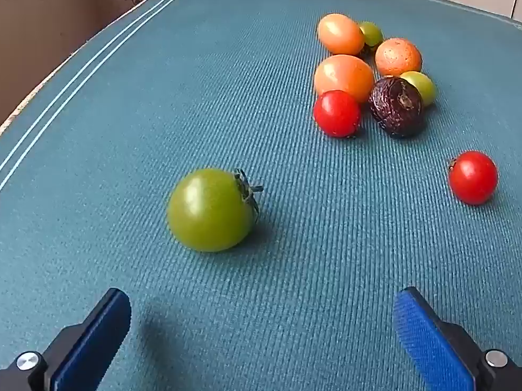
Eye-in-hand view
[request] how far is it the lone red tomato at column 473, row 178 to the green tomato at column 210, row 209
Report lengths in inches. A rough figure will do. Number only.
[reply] 5
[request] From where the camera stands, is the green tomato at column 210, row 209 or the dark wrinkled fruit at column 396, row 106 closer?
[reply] green tomato
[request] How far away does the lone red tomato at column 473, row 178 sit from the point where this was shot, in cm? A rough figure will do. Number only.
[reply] 14
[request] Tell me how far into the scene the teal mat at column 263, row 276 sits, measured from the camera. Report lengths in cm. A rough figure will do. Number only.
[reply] 13
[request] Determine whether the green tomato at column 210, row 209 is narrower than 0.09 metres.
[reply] Yes.
